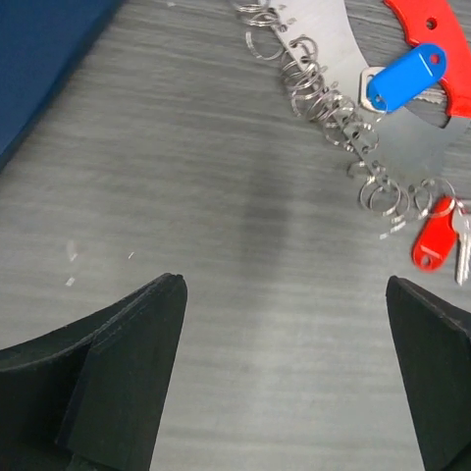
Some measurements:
To place the red curved handle at [427, 20] at the red-tagged key at [436, 240], would a person move it down or up in the picture?
down
If the robot picked up the red-tagged key at [436, 240], which way would it have to carry it in the image to reach the blue tag at [421, 68], down or up?
up
Would you say the blue tag at [421, 68] is narrower than 0.009 m? Return a boolean.
False
Looking at the gripper camera image, is the red-tagged key at [436, 240] wider than 0.011 m? Return a boolean.
True
